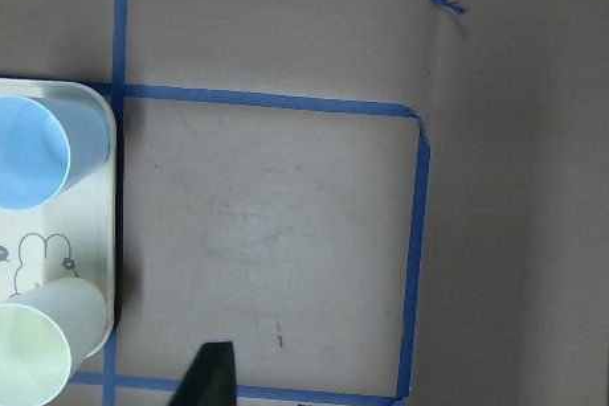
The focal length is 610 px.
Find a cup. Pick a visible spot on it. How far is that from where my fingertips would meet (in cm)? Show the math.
Where the fingertips would meet: pixel (428, 353), depth ≈ 16.0 cm
Cup: pixel (25, 343), depth ≈ 47.3 cm
Forward = object depth − fingertip depth = 47.3 − 16.0 = 31.3 cm
Right of the fingertips ≈ -28.6 cm
Down from the fingertips ≈ 10.5 cm
Distance = √(forward² + right² + down²) = √(31.3² + (-28.6)² + 10.5²) = 43.7 cm
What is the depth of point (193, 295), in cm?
49.3
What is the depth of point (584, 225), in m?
0.482
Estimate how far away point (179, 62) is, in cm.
47.2
